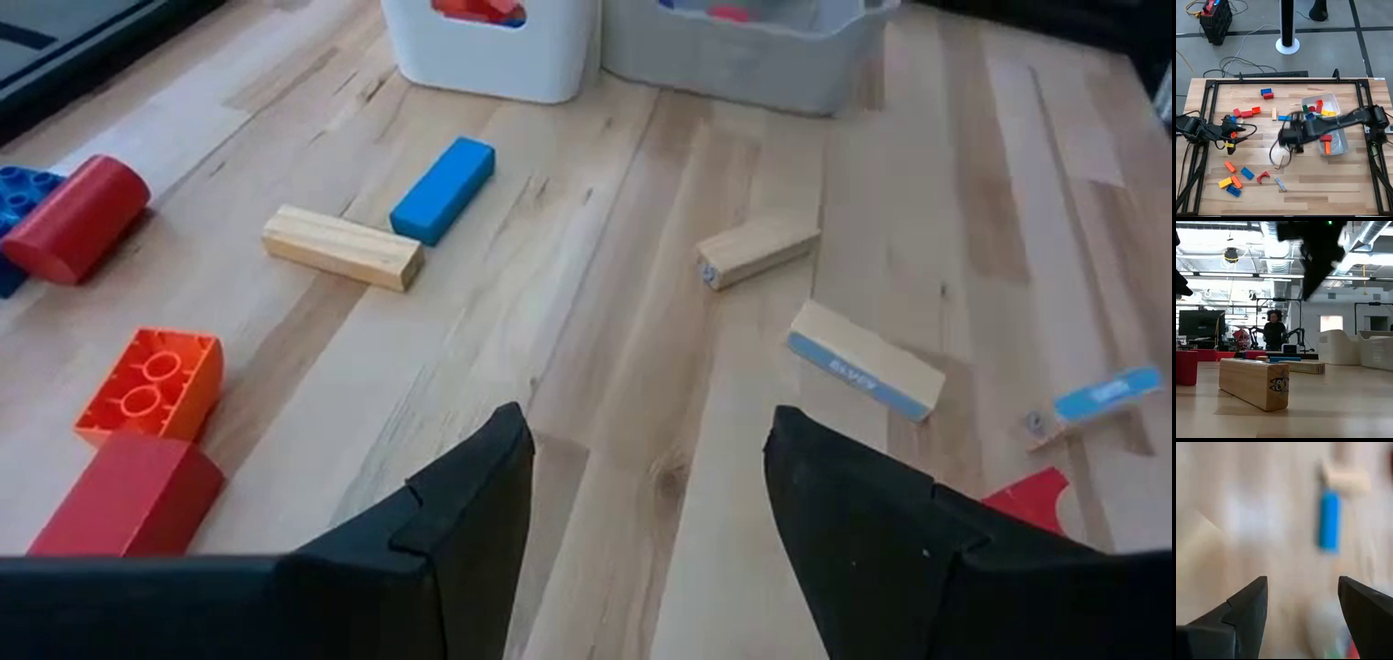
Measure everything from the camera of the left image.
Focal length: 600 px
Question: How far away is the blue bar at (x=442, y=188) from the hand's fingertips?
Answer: Around 0.253 m

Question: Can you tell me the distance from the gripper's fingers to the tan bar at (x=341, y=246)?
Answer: Around 0.235 m

